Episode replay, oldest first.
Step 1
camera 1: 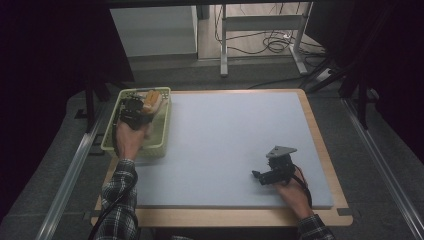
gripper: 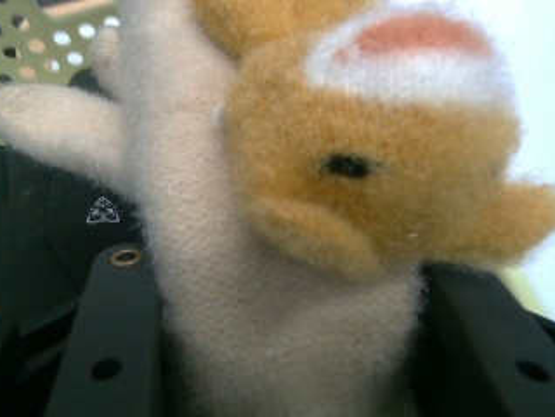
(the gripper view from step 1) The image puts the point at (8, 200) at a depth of 173 mm.
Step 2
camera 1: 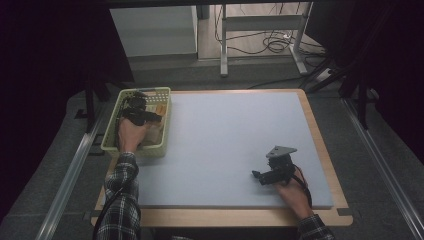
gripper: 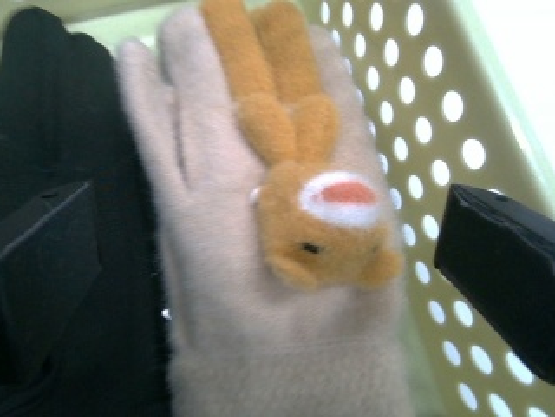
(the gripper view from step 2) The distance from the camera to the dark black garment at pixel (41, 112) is 135 mm.
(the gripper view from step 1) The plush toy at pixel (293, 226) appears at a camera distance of 65 mm.
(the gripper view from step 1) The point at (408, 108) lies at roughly 60 mm from the camera.
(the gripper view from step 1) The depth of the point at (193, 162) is 74 mm.
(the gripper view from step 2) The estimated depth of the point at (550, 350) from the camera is 69 mm.
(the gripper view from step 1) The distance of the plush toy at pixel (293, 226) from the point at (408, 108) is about 26 mm.
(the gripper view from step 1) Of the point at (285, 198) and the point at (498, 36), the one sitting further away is the point at (498, 36).
